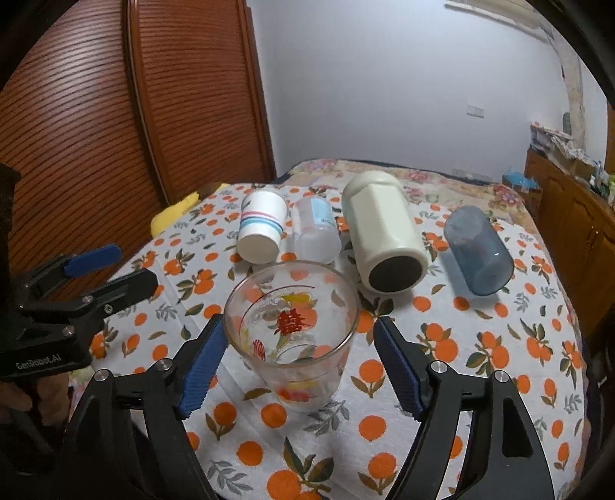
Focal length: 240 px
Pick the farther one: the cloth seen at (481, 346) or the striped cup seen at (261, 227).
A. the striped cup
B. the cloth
A.

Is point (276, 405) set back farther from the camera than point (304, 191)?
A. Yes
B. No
B.

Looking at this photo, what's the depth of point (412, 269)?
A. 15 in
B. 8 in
B.

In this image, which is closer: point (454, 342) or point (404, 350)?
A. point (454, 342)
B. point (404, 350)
B.

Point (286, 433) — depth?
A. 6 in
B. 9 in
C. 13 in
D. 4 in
A.

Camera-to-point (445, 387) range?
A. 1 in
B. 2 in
B.

